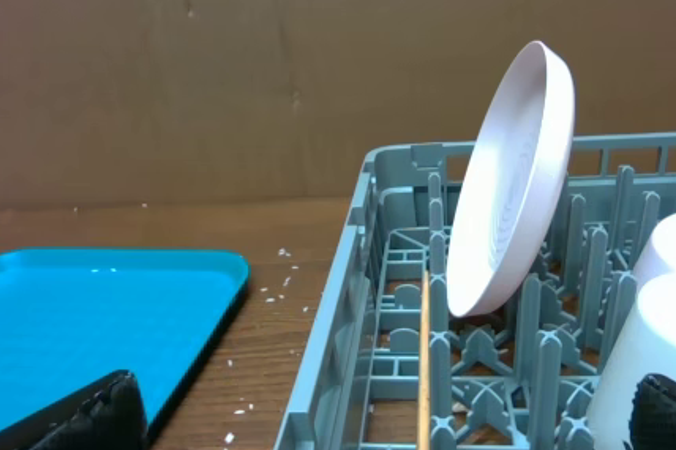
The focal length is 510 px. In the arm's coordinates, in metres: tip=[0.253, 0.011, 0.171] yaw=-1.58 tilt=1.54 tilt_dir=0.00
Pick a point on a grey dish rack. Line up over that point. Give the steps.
Grey dish rack: at (518, 359)
Going straight down, the gripper lands: below the picture
Error right in the picture: about 0.068 m
Error up in the picture: about 0.169 m
Picture right, in the arm's axes = (cos(yaw), sin(yaw)) = (cos(-1.58), sin(-1.58)) = (-0.009, -1.000)
Picture up, in the arm's axes = (-sin(yaw), cos(yaw)) = (1.000, -0.009)
Move = error right * picture right + error up * picture up = 0.068 * (-0.009, -1.000) + 0.169 * (1.000, -0.009) = (0.168, -0.070) m
New position = tip + move = (0.253, 0.011) + (0.168, -0.070) = (0.421, -0.059) m
Length of the move = sqrt(0.168^2 + (-0.070)^2) = 0.182 m
Lined up before moving (within 0.02 m)? 0.182 >= 0.02, so no
